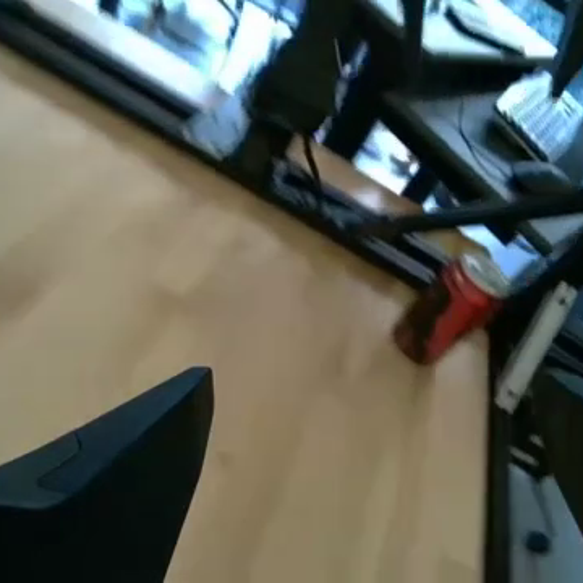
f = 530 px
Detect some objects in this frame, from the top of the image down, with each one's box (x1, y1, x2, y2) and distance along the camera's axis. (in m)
black computer mouse: [512, 160, 575, 194]; 0.798 m
red soda can: [394, 254, 509, 364]; 0.486 m

